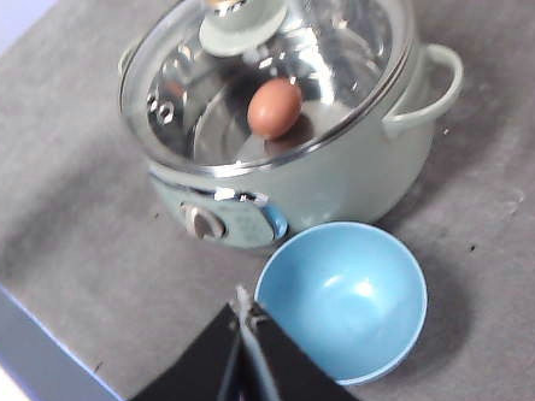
Operator: Give me the width of the egg @ <275, 104>, please. (Unit: m)
Robot: That'd be about 0.043 m.
Operator: Could you work out the distance between the egg @ <275, 104> and the lid @ <315, 18>, in m?
Robot: Roughly 0.080 m in a straight line.
Operator: I want to know how far the egg @ <275, 104> is from the camera. (Unit: m)
Robot: About 0.454 m from the camera.
